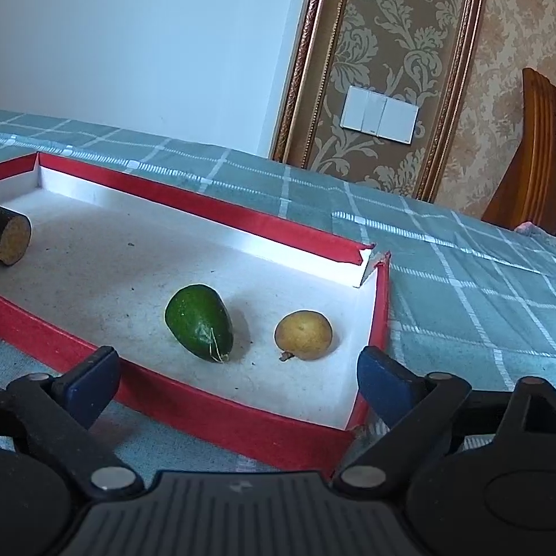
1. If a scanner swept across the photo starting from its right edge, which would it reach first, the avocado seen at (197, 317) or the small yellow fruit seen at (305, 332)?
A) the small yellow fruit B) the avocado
A) the small yellow fruit
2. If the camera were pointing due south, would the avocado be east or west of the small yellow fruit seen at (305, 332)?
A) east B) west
A) east
